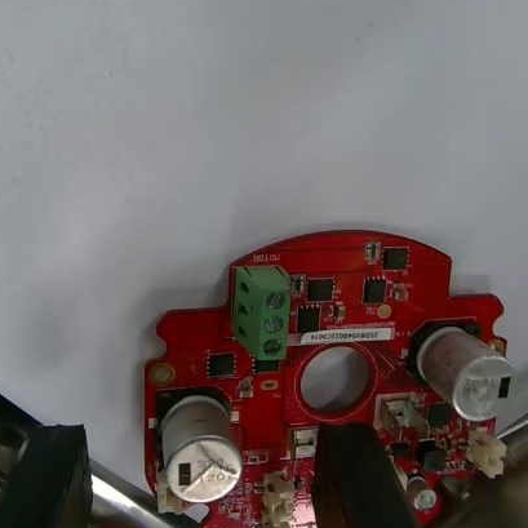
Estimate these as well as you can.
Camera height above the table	10 cm
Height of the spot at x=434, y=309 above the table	0 cm
